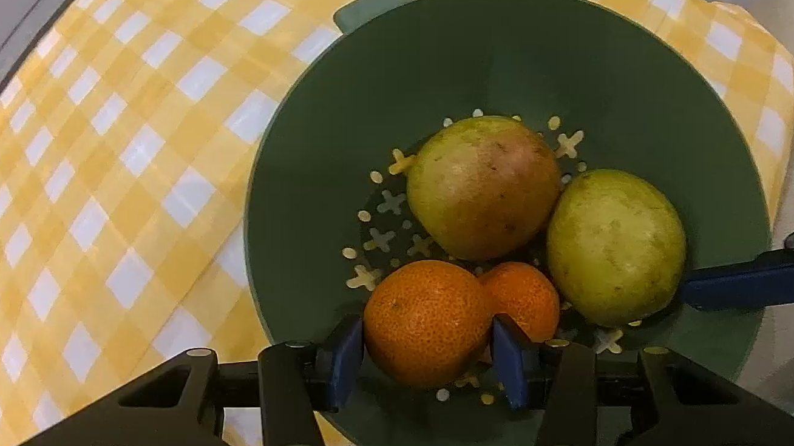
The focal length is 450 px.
Q1. With pixel x increasing to the right, is the image centre's x minus the loose orange near (521, 298)'s x-coordinate negative or positive?
[a] positive [b] negative
A1. [b] negative

Q2. Taking min over x of the image's centre point and the yellow-green fruit near (615, 247), which would be picked, the object or the centre?
[a] the object [b] the centre
A2. [b] the centre

Q3. If the camera image is displayed rotated a half-turn, which side, left or right, would the reddish-green fruit near (482, 186) be on relative to the yellow-green fruit near (615, 247)?
[a] left [b] right
A3. [b] right

